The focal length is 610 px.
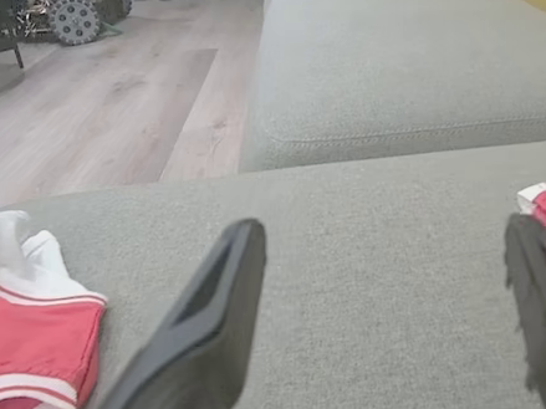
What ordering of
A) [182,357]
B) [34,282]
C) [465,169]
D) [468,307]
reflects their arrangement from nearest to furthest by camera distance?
[182,357] → [468,307] → [34,282] → [465,169]

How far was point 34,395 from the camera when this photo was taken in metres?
0.286

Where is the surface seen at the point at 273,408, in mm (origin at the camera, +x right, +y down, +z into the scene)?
(1, 93, 283)

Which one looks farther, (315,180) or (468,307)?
(315,180)

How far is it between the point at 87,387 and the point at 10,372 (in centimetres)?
3.4

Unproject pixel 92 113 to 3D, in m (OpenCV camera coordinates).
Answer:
(-0.528, -0.273, 1.924)

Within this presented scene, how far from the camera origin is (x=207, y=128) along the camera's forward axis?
5.588 feet

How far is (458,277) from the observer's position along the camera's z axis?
0.335 metres

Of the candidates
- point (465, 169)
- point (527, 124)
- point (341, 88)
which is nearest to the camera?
point (465, 169)

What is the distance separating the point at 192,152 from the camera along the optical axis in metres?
1.567

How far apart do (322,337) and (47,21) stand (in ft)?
9.313

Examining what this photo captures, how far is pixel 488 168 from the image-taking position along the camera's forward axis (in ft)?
1.502

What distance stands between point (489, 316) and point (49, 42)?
294.4cm

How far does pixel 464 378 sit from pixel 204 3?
345.0 cm

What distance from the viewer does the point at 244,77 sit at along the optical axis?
6.959ft

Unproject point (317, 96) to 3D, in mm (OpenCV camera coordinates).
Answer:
(55, -132, 741)

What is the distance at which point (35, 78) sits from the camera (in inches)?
91.84

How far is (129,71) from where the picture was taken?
2306mm

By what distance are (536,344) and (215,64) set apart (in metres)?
2.296

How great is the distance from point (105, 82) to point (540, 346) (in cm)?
226.0

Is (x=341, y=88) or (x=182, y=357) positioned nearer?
(x=182, y=357)

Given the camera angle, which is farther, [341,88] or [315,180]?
[341,88]

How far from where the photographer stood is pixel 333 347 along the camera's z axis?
0.307 meters
